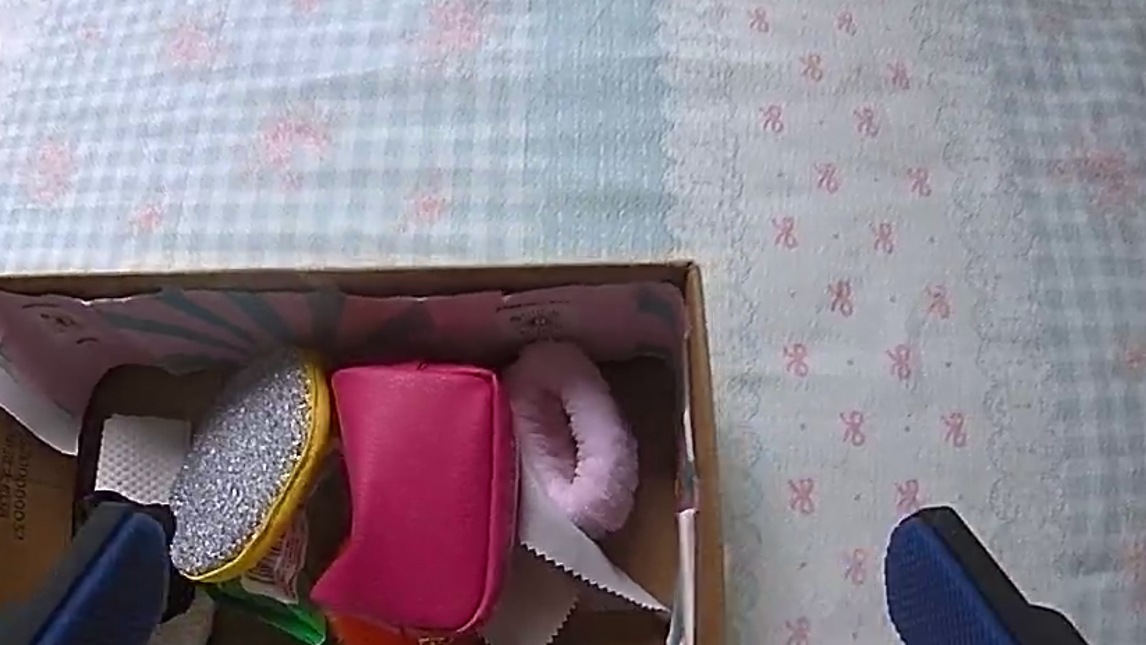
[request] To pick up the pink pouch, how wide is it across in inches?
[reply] 2.3 inches
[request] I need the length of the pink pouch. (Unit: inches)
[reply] 3.8 inches
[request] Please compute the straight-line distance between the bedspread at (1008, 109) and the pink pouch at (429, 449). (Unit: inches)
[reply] 13.4 inches
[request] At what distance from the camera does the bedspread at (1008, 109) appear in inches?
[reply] 15.5 inches
